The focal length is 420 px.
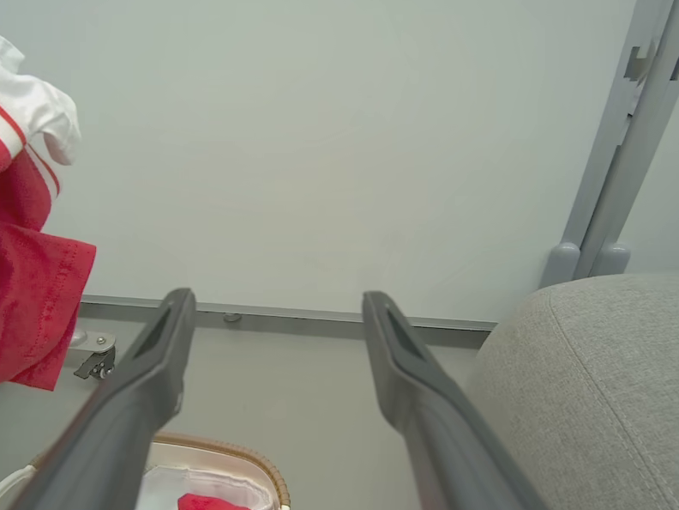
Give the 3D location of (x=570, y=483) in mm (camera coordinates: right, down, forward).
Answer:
(146, 146, 287)

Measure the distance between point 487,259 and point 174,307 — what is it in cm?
64.8

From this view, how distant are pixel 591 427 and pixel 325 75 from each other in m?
0.470

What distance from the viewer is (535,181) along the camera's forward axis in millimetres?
624

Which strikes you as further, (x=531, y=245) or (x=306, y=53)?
(x=531, y=245)

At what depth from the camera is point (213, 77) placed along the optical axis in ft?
1.836

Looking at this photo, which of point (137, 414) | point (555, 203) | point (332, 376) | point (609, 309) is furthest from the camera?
point (332, 376)

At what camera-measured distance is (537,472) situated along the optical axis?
0.314m

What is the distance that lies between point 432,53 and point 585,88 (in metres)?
0.189

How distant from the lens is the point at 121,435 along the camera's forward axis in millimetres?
65

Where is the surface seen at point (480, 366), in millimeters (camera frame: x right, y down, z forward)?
(138, 112, 446)

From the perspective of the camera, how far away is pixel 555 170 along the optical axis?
24.28 inches

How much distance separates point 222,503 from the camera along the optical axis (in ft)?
1.339

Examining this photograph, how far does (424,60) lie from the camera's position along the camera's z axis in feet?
1.808

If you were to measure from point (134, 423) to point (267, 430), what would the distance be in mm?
607

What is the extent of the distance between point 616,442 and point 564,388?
0.052 m

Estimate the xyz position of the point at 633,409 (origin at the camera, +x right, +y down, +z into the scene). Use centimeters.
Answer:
(18.4, 9.8, 29.2)

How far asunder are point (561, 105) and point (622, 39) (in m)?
0.089

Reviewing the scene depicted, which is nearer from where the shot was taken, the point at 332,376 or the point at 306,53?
the point at 306,53

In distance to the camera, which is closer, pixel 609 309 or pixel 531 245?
pixel 609 309

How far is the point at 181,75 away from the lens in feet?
1.831

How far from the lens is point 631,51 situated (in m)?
0.546

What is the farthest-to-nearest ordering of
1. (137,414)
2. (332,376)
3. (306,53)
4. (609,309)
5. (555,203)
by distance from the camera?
(332,376), (555,203), (306,53), (609,309), (137,414)
